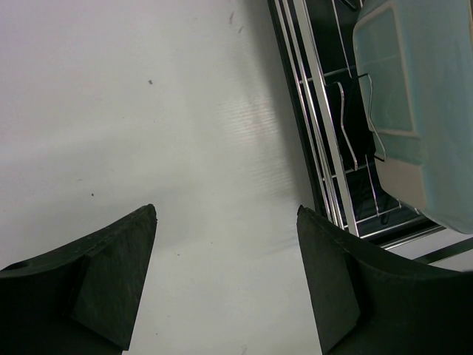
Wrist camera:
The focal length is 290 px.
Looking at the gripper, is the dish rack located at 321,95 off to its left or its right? right
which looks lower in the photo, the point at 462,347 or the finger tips the point at 462,347
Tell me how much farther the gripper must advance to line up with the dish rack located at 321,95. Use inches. 4.6 inches
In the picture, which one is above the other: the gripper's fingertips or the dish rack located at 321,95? the dish rack located at 321,95
